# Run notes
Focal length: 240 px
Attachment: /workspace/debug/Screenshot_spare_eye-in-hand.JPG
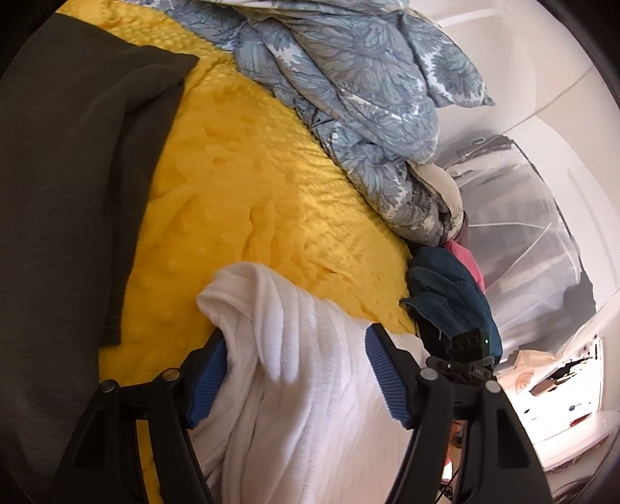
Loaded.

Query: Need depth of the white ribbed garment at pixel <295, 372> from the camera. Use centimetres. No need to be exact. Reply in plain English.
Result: The camera sees the white ribbed garment at pixel <295, 372> at a depth of 10 centimeters.
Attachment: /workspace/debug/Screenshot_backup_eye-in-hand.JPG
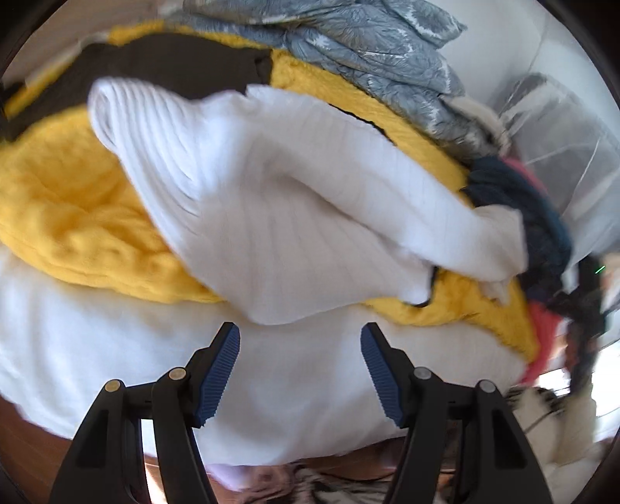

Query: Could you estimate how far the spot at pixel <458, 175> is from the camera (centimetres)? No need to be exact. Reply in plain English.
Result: The spot at pixel <458, 175> lies at roughly 51 centimeters from the camera.
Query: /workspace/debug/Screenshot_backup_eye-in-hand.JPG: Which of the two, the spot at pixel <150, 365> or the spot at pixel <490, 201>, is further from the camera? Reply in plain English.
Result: Between the spot at pixel <150, 365> and the spot at pixel <490, 201>, the one lying at greater depth is the spot at pixel <490, 201>.
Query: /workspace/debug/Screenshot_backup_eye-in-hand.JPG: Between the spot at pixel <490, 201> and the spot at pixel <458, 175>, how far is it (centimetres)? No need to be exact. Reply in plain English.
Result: The distance of the spot at pixel <458, 175> from the spot at pixel <490, 201> is about 13 centimeters.
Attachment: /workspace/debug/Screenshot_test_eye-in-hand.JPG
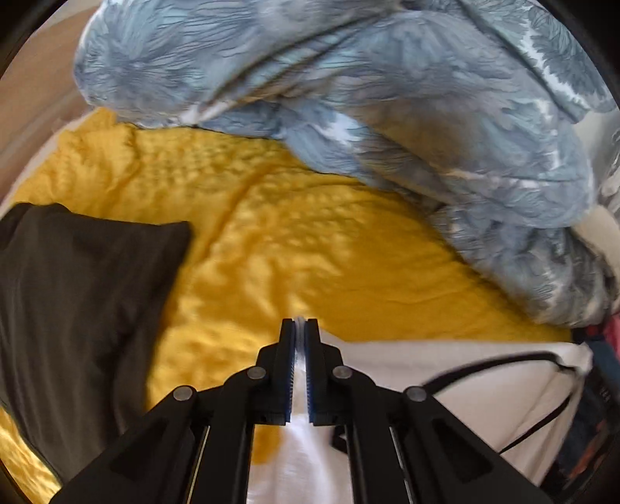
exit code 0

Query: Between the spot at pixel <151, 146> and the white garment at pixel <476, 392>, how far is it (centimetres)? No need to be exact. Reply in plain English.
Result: The 3D distance between the white garment at pixel <476, 392> and the spot at pixel <151, 146> comes to 51 centimeters.
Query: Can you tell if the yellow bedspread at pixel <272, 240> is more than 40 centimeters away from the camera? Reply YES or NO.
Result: NO
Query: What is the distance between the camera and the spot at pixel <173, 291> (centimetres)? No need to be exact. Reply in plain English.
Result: The estimated depth of the spot at pixel <173, 291> from the camera is 16 centimeters.
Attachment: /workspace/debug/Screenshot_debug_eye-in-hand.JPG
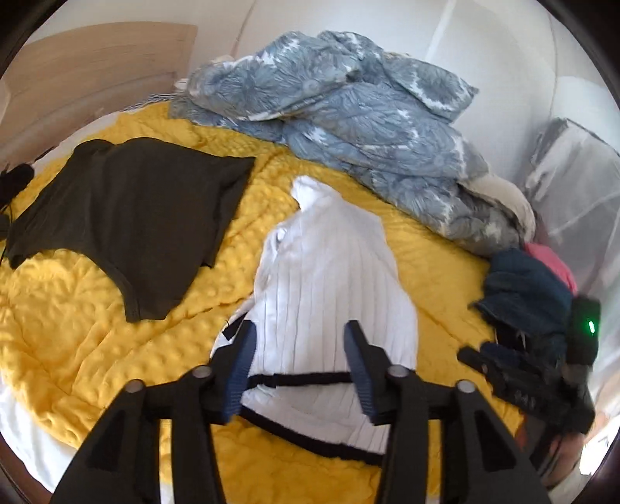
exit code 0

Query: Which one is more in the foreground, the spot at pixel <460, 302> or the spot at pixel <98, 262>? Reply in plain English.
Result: Between the spot at pixel <460, 302> and the spot at pixel <98, 262>, the lens is nearest to the spot at pixel <98, 262>.
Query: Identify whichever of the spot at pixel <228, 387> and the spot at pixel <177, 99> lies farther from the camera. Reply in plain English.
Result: As for the spot at pixel <228, 387> and the spot at pixel <177, 99>, the farther away is the spot at pixel <177, 99>.
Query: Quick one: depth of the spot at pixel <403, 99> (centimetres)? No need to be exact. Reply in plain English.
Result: Measured from the camera, the spot at pixel <403, 99> is 44 centimeters away.
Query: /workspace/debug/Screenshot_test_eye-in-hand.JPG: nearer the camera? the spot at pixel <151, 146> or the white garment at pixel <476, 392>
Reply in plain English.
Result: For the spot at pixel <151, 146> versus the white garment at pixel <476, 392>, closer to the camera is the white garment at pixel <476, 392>.
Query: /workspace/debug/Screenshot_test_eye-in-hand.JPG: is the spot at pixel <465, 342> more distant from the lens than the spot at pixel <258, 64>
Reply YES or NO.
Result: YES
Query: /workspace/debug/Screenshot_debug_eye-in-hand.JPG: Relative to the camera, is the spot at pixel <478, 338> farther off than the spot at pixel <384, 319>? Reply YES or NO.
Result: YES
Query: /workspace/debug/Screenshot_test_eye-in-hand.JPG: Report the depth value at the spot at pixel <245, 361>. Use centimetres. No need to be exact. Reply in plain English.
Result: The spot at pixel <245, 361> sits 16 centimeters from the camera.
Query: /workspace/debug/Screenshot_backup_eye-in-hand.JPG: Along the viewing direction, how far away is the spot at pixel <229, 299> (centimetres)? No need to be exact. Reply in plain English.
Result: Measured from the camera, the spot at pixel <229, 299> is 12 centimeters away.
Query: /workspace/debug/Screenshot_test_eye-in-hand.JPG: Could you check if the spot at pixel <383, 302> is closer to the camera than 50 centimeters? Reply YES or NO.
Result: YES
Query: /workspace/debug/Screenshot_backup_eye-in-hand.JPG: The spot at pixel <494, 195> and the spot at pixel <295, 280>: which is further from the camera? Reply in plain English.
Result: Of the spot at pixel <494, 195> and the spot at pixel <295, 280>, the one with the larger depth is the spot at pixel <494, 195>.
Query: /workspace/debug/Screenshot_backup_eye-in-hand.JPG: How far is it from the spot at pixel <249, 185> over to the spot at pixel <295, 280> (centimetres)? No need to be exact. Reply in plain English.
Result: As the crow flies, the spot at pixel <249, 185> to the spot at pixel <295, 280> is 6 centimeters.
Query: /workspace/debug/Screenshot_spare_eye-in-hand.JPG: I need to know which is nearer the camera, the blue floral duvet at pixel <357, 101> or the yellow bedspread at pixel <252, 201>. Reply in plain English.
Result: In the comparison between the blue floral duvet at pixel <357, 101> and the yellow bedspread at pixel <252, 201>, the closer to the camera is the yellow bedspread.
